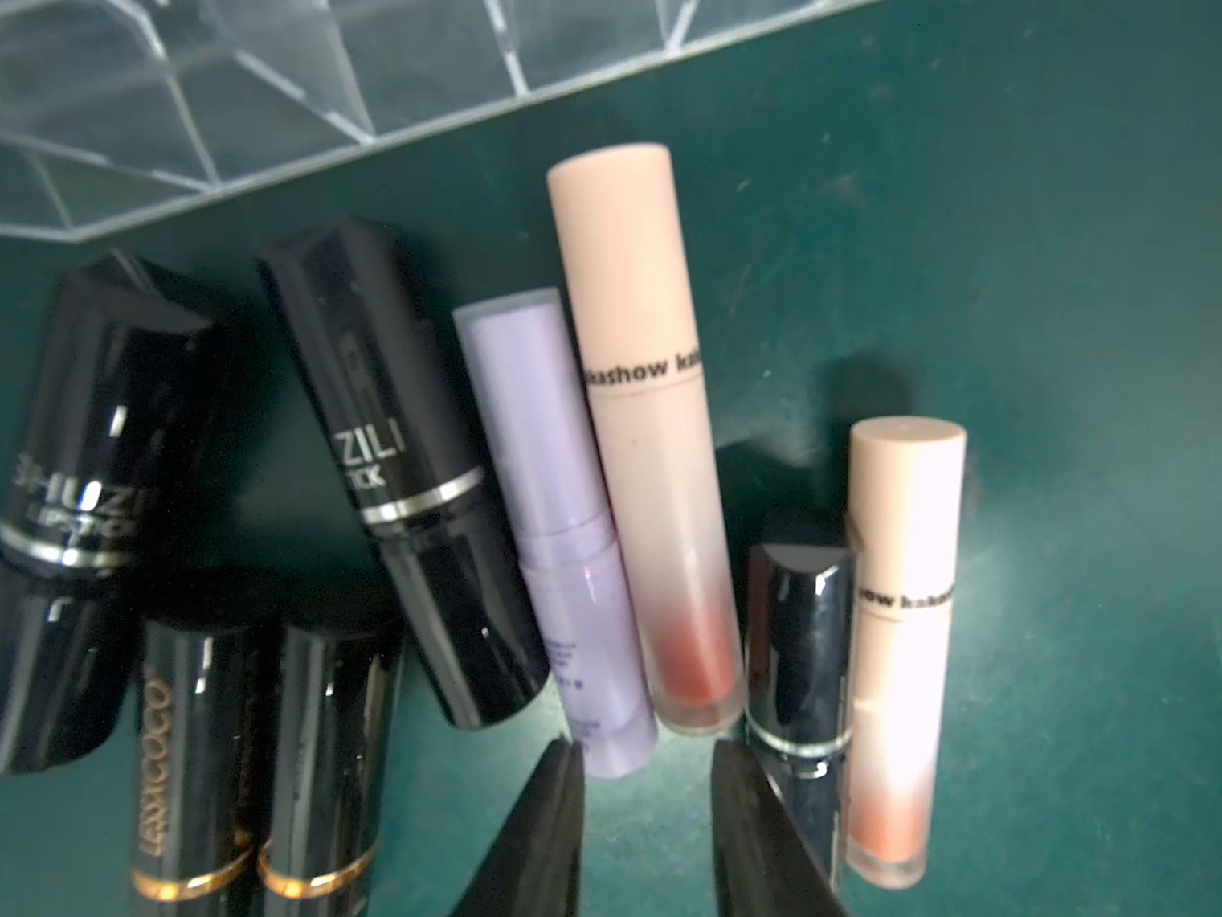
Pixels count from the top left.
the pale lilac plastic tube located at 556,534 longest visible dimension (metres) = 0.08
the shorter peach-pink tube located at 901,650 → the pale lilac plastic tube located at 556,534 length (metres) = 0.07
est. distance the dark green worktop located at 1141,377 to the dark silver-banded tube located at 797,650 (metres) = 0.09
